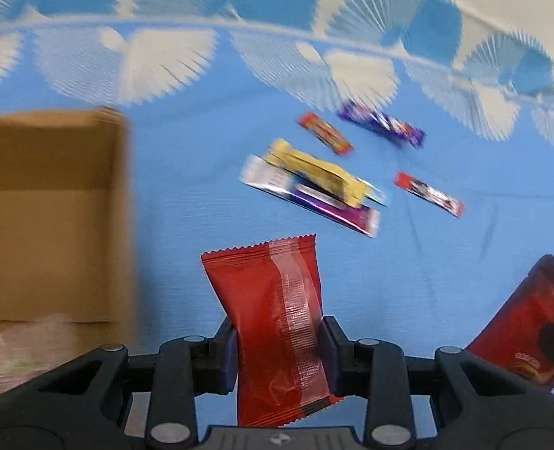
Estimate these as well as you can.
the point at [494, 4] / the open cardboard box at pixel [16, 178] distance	782 mm
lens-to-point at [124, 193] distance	235 mm
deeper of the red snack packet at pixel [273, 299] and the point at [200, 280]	The point at [200, 280]
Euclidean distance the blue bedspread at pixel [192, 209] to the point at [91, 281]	131 mm
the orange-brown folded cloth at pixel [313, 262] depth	No orange-brown folded cloth in this image
